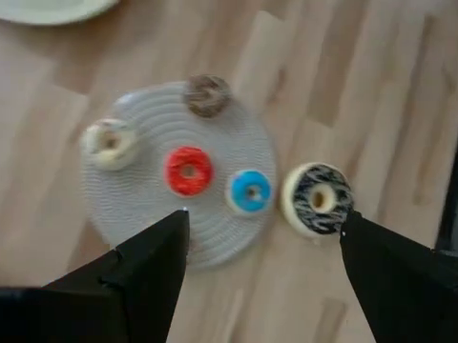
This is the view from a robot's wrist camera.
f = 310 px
The span of the blue mini donut located at (249, 186) from edge to edge is 4.7 centimetres.
The physical width of the white-iced donut located at (109, 139) comes out to 5.1 centimetres.
The span of the red mini donut located at (189, 171) from edge to edge is 4.6 centimetres.
